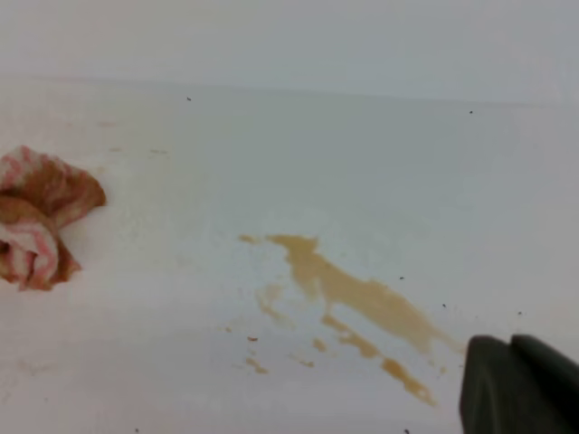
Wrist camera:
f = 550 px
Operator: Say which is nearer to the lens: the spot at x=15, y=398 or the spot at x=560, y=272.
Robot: The spot at x=15, y=398.
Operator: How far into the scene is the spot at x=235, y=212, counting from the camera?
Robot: ~41.2 cm.
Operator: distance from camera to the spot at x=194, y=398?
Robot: ~28.6 cm.
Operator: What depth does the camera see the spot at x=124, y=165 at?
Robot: ~44.6 cm.
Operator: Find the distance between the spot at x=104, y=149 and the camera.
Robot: ~46.2 cm.
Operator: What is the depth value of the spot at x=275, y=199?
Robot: ~43.0 cm.
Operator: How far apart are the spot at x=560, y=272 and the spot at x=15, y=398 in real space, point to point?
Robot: ~35.2 cm.
